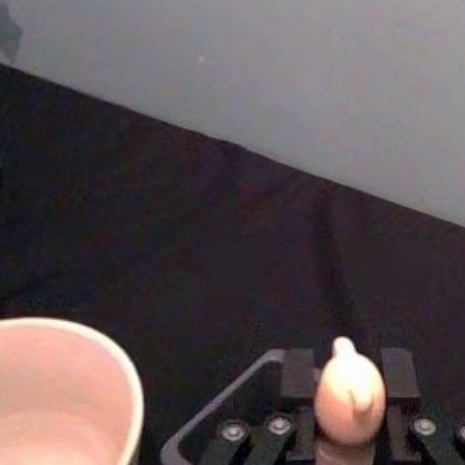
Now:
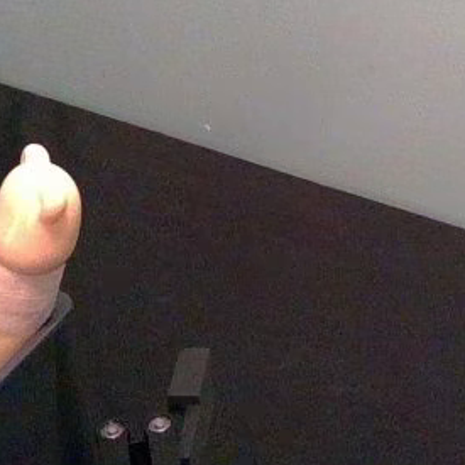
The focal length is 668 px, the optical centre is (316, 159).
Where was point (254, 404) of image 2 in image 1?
out of view
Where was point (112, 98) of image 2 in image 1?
[404, 188]
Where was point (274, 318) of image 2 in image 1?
out of view
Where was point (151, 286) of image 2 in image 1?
[455, 380]
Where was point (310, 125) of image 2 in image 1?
out of view
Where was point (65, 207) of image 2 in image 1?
moved
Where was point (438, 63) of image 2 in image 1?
out of view
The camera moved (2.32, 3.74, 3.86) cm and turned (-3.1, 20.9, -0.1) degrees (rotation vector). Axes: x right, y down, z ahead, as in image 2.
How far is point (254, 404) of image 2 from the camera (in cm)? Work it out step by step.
Match in image 1: out of view, so can't triangulate
Depth by eye ≈ 29.1 cm
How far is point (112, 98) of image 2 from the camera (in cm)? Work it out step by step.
Match in image 1: (404, 188)
Lens distortion: small
With the camera's turn undone = (404, 188) rotated by (3.1, -20.9, 0.1) degrees = (157, 152)
Disparity in y = 152 - 98 = 54 px
Pixels from centre = 152 - 159 = -7 px
Depth = (focal length · move down - pixels from centre · move ahead) / disparity = (668 · 3.74 - (-7) · 3.86) / 54 = (2498.32 - (-27.02)) / 54 = 2525.34 / 54 = 46.8 cm
